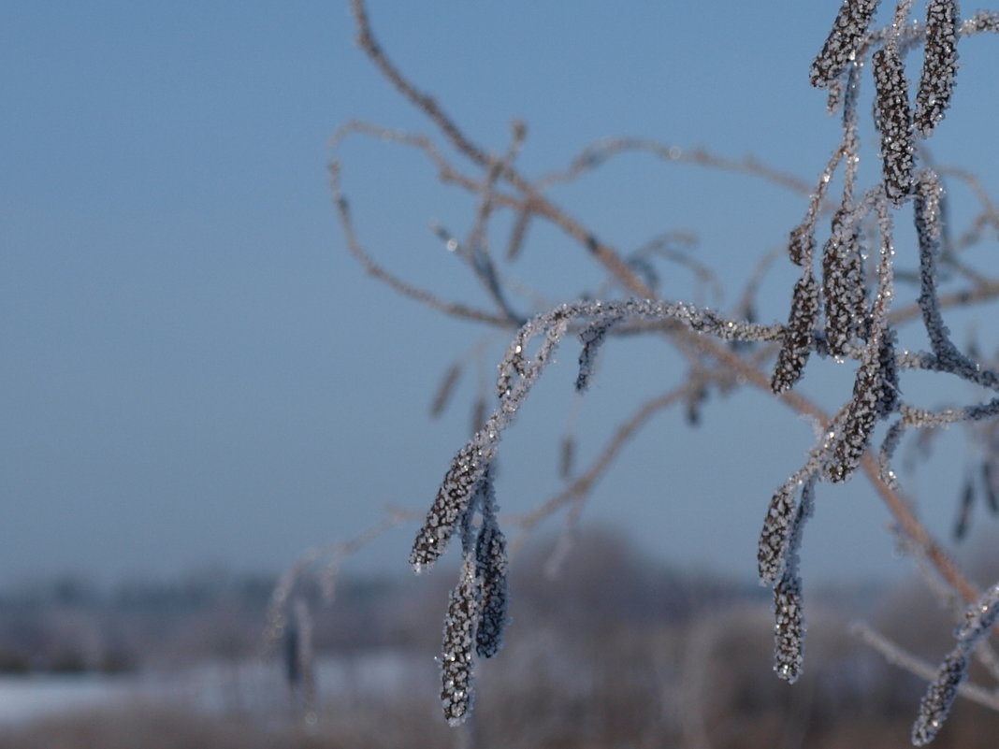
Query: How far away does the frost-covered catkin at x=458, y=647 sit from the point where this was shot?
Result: 12.8 inches
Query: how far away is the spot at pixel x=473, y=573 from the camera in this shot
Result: 13.1 inches
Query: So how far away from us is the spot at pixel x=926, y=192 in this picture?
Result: 13.5 inches
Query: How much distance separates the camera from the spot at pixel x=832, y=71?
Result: 13.0 inches
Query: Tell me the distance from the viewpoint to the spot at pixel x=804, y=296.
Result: 13.3 inches
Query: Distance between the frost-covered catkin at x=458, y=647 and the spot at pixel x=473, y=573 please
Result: 0.6 inches
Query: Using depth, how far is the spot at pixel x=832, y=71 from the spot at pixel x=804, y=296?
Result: 1.7 inches
